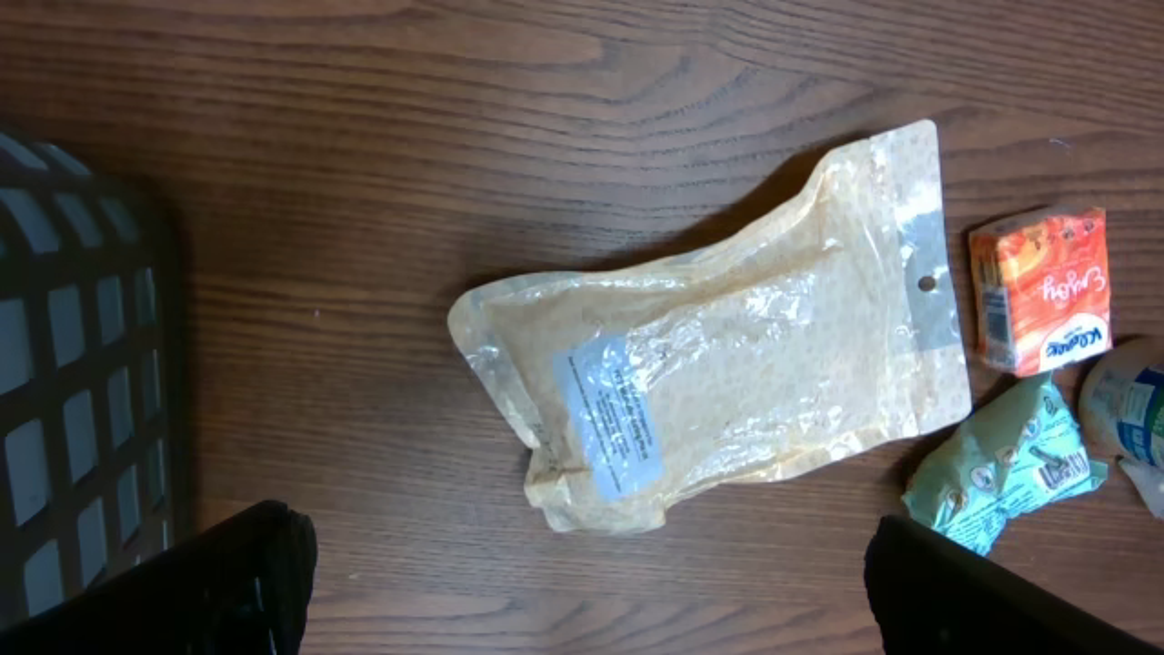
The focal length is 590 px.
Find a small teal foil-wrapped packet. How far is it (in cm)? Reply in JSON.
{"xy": [1012, 464], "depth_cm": 29.2}
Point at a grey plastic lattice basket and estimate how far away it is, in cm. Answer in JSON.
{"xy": [95, 475], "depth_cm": 18.7}
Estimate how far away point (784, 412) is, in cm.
28.3
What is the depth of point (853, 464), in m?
0.324
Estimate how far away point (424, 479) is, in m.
0.298
